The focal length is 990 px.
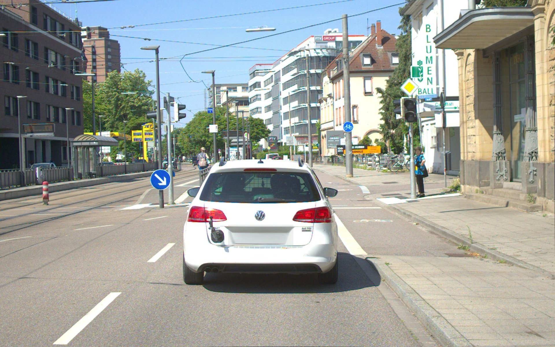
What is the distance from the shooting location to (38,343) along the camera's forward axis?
319 inches

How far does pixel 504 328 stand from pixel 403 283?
2898 millimetres

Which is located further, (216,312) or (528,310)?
(216,312)

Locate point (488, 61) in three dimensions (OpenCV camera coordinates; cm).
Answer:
(604, -305, 2811)

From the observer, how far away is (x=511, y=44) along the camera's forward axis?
84.0 feet

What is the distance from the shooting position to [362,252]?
1526 centimetres

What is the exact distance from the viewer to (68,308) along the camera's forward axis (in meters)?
9.84

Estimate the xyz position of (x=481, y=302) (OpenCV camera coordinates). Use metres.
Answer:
(1.99, 1.27, 9.59)

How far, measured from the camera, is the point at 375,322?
9.11m

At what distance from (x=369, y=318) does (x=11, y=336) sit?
3.22 m

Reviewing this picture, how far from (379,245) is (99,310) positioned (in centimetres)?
778

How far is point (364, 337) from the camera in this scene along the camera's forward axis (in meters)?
8.41

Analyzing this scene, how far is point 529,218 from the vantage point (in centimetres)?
1978

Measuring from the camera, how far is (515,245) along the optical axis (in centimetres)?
1554

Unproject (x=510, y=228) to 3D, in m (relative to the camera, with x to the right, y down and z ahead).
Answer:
(4.32, 1.06, 18.25)

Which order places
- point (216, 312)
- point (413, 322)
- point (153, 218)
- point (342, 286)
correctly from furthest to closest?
1. point (153, 218)
2. point (342, 286)
3. point (216, 312)
4. point (413, 322)

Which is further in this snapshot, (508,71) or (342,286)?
(508,71)

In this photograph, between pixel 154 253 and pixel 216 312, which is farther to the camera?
pixel 154 253

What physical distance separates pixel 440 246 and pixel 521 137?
12705 mm

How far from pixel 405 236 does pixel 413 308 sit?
332 inches

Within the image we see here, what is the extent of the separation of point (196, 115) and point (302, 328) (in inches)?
909

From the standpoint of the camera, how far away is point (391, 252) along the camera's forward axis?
612 inches

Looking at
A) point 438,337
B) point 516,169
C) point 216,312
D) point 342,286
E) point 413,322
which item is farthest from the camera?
point 516,169
